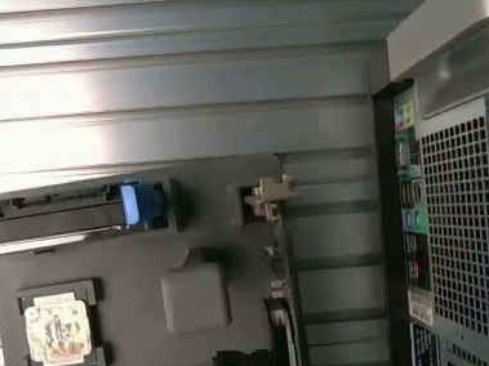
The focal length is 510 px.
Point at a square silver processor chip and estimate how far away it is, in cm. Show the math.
Location: (58, 337)
Opposite edges: (52, 294), (63, 365)
Apparent size = √((63 - 52)² + (365 - 294)²) = 72 px
Real size ≈ 5.0 cm
Distance from the camera = focal length × real size / apparent size = 510 × 5.0 / 72 = 35.4 cm
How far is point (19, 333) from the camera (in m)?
0.361
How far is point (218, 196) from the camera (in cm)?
36.4
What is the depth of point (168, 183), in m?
0.328
